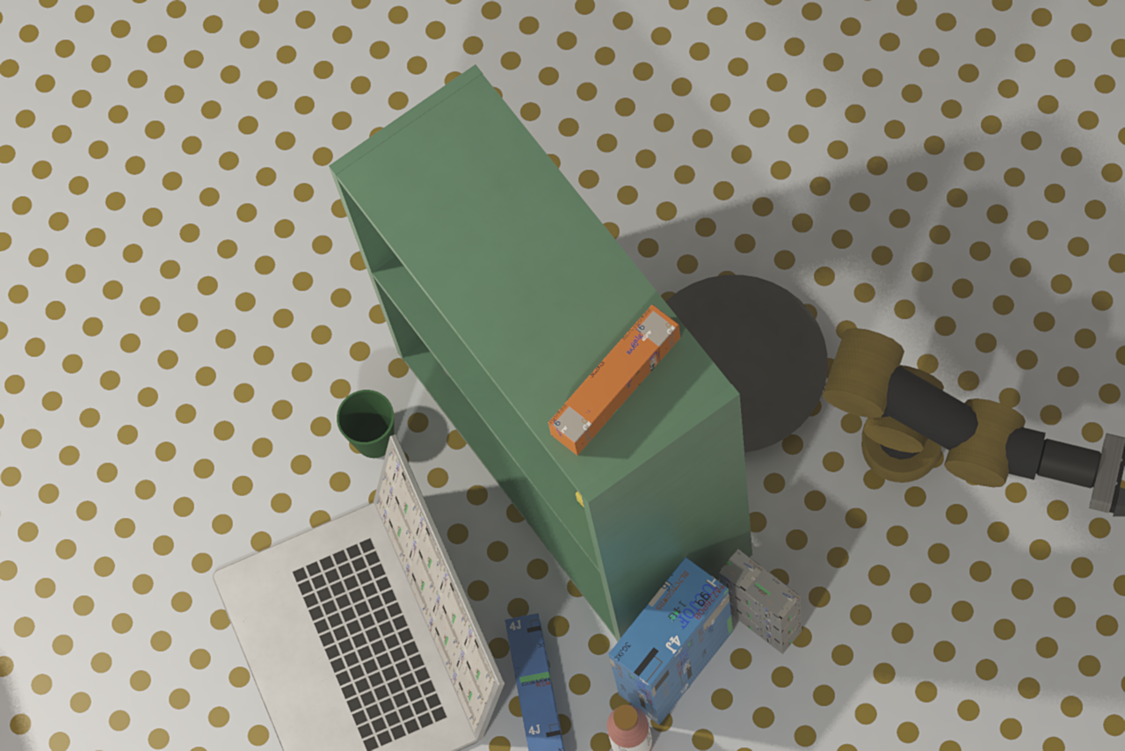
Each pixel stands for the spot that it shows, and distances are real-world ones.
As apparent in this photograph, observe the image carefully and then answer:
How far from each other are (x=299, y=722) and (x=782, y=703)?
621 mm

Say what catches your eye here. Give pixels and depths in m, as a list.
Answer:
- box (671, 640): 3.985 m
- bottle (629, 729): 4.024 m

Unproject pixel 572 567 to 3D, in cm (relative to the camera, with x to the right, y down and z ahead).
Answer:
(1.3, 24.9, 422.8)

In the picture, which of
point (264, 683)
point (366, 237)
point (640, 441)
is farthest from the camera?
point (264, 683)

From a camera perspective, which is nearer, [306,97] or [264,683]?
[264,683]

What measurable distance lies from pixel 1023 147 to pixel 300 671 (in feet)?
3.919

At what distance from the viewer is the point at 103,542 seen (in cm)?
430.5

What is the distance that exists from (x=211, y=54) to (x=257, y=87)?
8.5 centimetres

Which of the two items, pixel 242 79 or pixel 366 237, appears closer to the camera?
pixel 366 237

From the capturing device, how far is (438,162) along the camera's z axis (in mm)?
3750

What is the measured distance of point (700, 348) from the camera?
365.0cm

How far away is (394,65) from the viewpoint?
450.2 cm

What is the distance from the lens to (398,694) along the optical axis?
419.2 centimetres

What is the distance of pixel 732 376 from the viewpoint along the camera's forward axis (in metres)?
4.309

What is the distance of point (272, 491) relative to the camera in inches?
169.70

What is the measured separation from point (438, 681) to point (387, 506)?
0.236 meters

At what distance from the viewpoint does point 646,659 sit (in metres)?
3.979

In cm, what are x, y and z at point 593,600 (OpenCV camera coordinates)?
(4.0, 29.0, 421.2)
